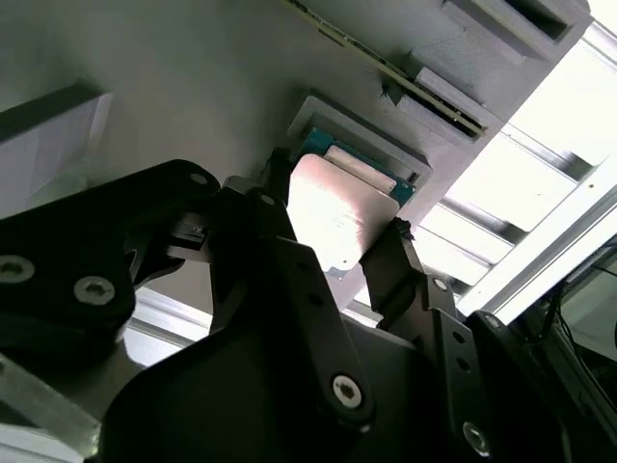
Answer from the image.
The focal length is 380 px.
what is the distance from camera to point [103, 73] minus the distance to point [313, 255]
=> about 0.055 metres
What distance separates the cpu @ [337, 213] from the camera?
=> about 0.143 metres
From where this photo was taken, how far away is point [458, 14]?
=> about 0.131 metres
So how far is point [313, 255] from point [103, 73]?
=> about 0.119 metres
